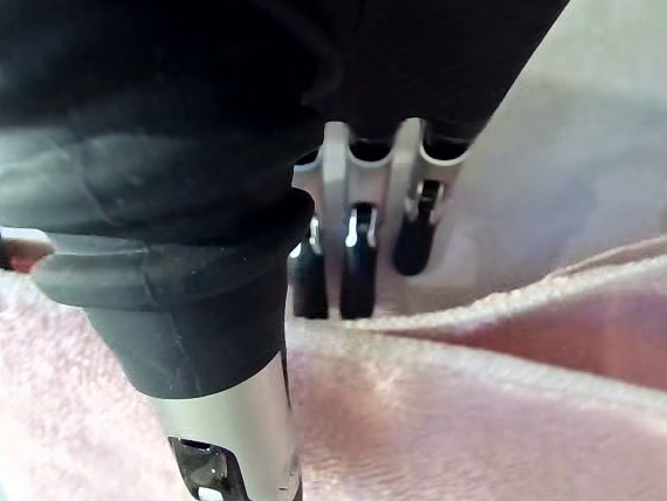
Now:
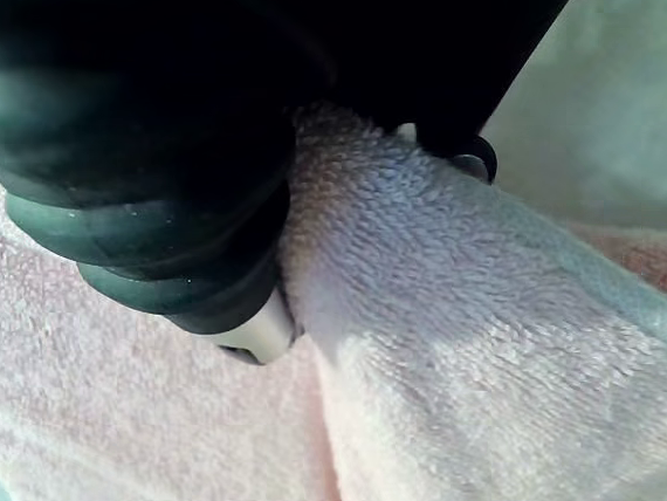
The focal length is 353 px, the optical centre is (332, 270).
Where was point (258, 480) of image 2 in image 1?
out of view
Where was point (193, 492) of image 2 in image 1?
out of view
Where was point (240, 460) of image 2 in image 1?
out of view
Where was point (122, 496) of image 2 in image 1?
out of view
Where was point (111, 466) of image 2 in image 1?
out of view
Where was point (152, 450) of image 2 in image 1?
out of view
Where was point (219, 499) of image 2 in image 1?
out of view
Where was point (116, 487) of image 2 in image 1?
out of view
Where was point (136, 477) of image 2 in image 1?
out of view
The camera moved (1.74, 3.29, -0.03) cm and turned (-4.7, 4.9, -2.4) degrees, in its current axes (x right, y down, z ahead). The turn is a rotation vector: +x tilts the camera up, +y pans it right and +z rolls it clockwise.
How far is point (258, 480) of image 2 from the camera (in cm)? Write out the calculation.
Match in image 1: out of view, so can't triangulate
Estimated depth ≈ 11.6 cm
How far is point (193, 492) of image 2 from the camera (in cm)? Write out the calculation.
Match in image 1: out of view, so can't triangulate
Estimated depth ≈ 11.5 cm
